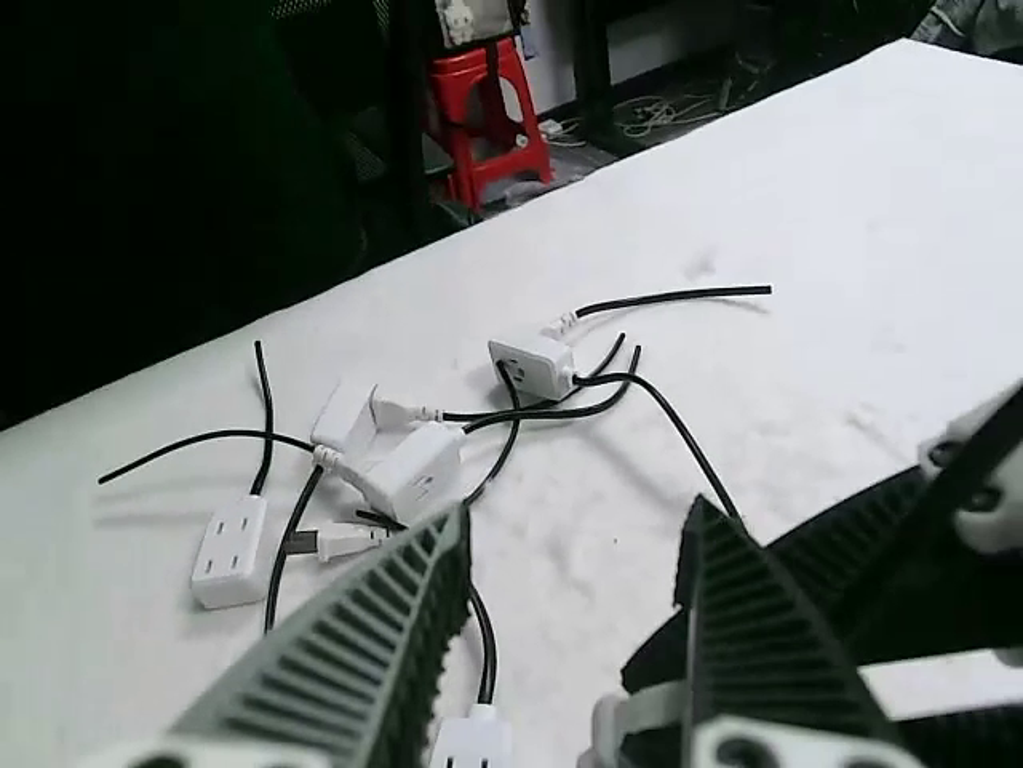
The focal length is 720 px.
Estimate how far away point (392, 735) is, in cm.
8.3
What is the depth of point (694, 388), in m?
0.385
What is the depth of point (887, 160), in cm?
52.5
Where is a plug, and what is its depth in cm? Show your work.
Location: (477, 740)
Edges: (438, 736), (512, 736)
Size in the image = 512 - 438 = 74 px
Physical size ~ 2.7 cm
Depth = focal length * physical size / size in the image = 720 * 2.7 / 74 = 26.3 cm
